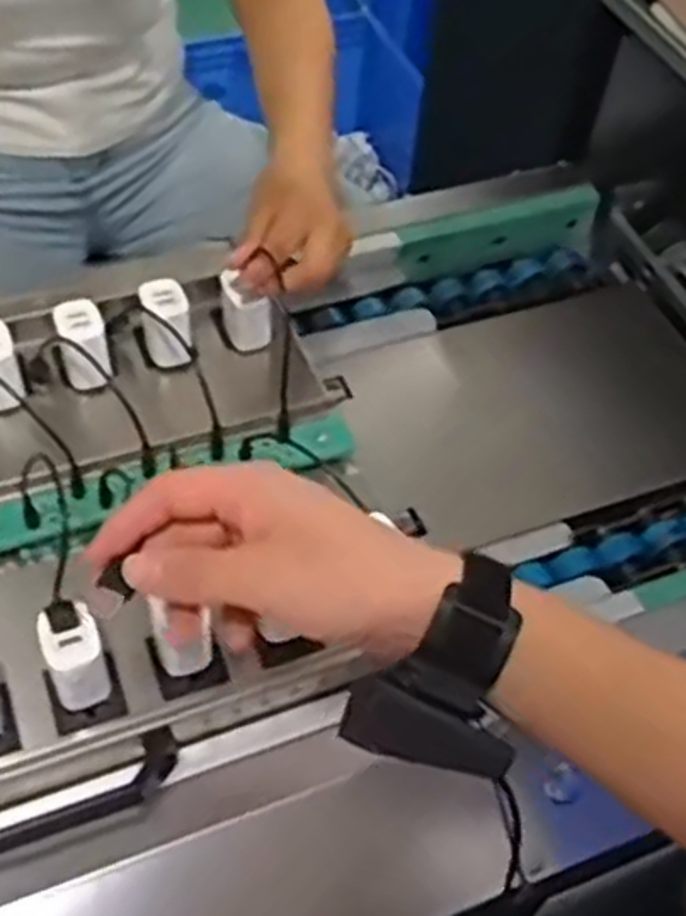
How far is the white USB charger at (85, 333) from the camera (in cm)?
71.2
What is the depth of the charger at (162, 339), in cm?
72.4
